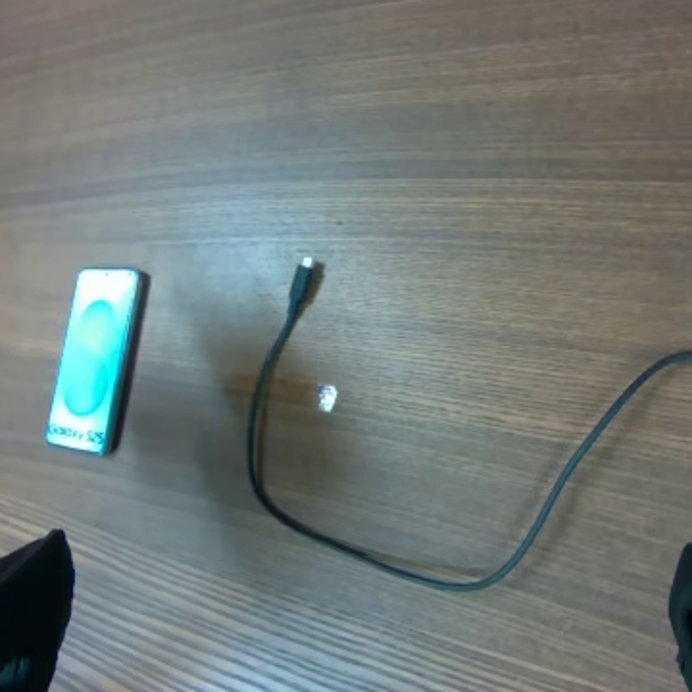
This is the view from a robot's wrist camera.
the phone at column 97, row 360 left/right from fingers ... left by 21.6 cm
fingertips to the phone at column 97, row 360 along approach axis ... 36.0 cm
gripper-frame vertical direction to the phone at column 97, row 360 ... down
